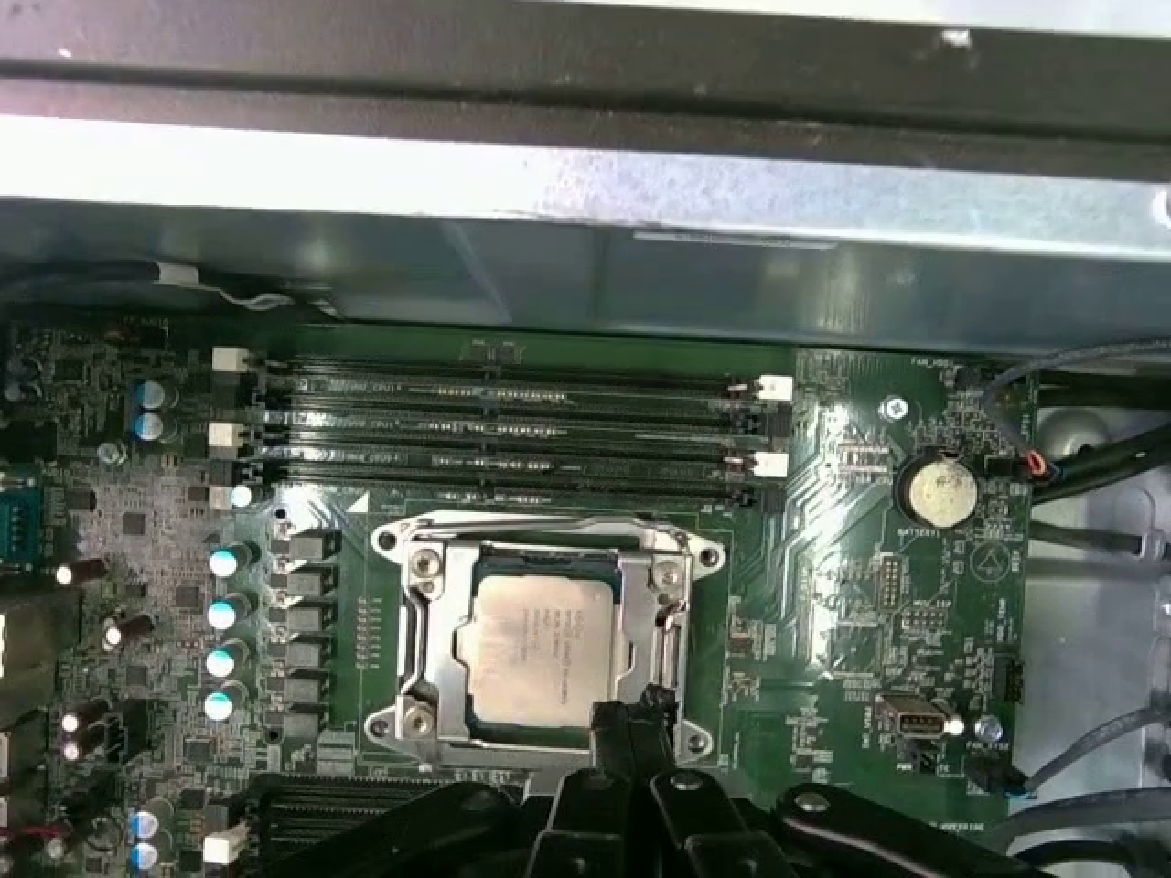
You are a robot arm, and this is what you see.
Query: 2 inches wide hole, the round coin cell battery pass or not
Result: Yes.
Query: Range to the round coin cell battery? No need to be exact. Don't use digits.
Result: Eight inches.
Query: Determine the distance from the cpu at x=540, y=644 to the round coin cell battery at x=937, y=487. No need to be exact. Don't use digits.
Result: Five inches.
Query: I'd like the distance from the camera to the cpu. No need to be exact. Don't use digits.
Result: Eight inches.
